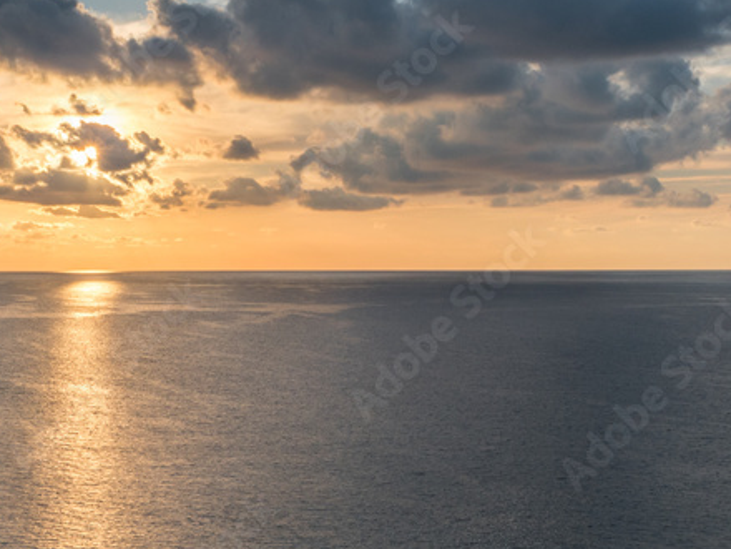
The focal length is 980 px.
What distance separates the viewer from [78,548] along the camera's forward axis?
66488mm

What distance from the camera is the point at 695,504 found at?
7683 centimetres

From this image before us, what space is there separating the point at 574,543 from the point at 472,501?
1185 centimetres

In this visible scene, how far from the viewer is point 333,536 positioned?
68.5 meters

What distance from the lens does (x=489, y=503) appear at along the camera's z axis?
7665 centimetres

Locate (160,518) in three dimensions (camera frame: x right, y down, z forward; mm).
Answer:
(-16097, 19200, 74310)

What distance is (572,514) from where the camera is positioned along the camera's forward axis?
241ft

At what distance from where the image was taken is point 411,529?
228ft

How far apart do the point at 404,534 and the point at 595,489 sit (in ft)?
66.0

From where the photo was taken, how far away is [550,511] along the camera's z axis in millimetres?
74459

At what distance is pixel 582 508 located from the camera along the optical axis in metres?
75.4

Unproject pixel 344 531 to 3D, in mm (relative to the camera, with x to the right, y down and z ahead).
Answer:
(-1535, 18708, 69751)

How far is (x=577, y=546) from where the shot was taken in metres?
66.0

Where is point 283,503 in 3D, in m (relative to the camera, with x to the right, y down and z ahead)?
(-6.69, 18.65, 77.85)

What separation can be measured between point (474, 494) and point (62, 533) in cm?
3271
